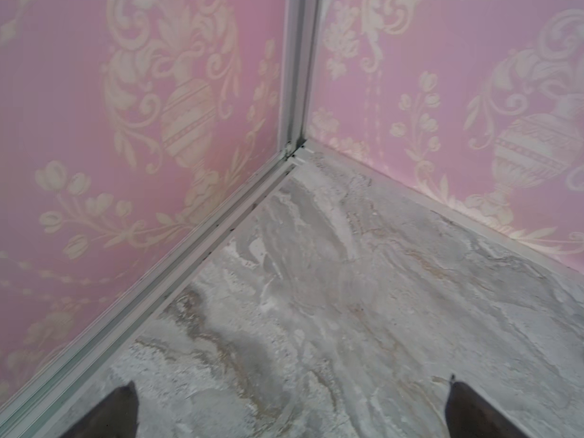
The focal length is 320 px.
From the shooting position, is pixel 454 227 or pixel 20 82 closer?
pixel 20 82

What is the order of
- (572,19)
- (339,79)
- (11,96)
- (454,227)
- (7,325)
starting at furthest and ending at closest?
1. (339,79)
2. (454,227)
3. (572,19)
4. (7,325)
5. (11,96)

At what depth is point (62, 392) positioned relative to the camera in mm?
291

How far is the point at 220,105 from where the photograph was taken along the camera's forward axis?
0.39 meters

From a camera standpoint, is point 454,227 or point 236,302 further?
point 454,227

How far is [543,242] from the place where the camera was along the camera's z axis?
43.9cm

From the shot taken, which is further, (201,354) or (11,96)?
(201,354)

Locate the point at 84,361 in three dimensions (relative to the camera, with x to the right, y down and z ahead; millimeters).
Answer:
(-205, 131, 313)

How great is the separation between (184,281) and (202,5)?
10.38 inches

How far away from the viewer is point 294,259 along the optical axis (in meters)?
0.39

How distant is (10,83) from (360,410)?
35.9 cm

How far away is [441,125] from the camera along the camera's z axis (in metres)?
0.43

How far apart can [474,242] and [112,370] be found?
0.45 m

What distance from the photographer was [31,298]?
28.6cm

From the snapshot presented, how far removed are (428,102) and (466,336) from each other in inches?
10.77

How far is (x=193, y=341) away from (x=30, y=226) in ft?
0.55

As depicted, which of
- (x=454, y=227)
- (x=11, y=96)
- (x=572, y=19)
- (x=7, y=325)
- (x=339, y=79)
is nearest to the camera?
(x=11, y=96)

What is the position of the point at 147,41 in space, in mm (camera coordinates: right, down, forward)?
(-124, -141, 270)

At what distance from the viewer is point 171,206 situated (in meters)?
0.39

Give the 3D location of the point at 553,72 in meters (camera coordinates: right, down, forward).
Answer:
(0.273, -0.143, 0.332)

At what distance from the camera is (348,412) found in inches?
11.53

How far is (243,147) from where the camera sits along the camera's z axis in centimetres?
47.3

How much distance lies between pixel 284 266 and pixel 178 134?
0.18 m
